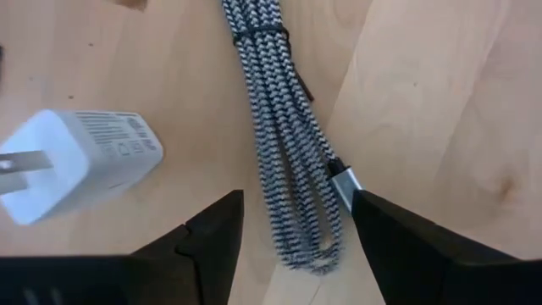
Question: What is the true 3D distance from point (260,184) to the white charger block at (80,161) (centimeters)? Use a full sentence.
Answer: Between point (260,184) and the white charger block at (80,161), the distance is 6.7 centimeters.

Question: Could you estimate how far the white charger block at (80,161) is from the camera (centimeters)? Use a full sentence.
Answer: The camera is separated from the white charger block at (80,161) by 8.5 centimeters.

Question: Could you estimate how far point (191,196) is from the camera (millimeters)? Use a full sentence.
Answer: Along the camera's viewing axis, point (191,196) is 128 millimeters out.

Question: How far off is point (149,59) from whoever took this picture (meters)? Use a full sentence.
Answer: The camera sees point (149,59) at a depth of 0.125 meters.

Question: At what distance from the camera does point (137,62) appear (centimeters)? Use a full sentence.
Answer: In camera coordinates, point (137,62) has a depth of 12.6 centimeters.

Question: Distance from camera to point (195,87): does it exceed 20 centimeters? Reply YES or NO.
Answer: NO

